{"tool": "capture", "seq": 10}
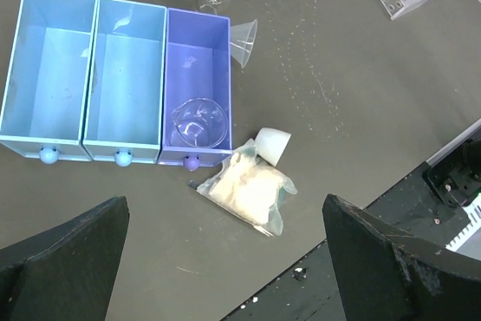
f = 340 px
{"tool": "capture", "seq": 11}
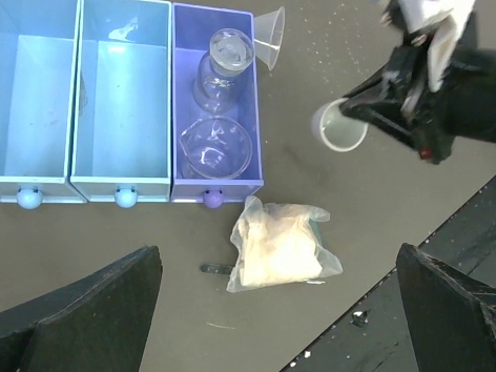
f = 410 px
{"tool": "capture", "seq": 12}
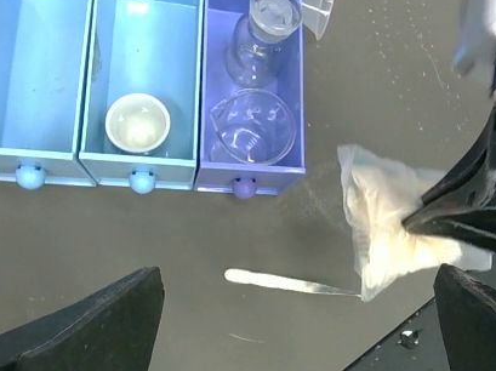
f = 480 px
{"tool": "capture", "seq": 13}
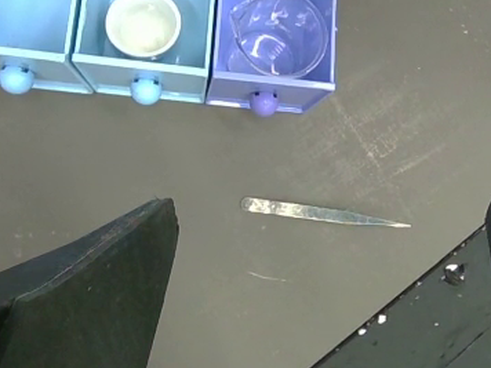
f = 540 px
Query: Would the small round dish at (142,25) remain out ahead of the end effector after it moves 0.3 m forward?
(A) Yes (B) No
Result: B
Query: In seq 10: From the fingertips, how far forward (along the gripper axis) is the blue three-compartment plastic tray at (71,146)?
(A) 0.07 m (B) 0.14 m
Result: B
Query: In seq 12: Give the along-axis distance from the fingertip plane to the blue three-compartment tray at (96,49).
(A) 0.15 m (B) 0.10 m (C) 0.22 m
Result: C
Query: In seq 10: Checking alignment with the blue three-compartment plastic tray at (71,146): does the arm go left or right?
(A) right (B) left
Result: B
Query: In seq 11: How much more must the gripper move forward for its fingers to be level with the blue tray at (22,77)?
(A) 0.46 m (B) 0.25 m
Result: B
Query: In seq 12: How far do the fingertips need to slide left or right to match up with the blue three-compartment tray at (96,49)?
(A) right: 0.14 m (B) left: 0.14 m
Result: B
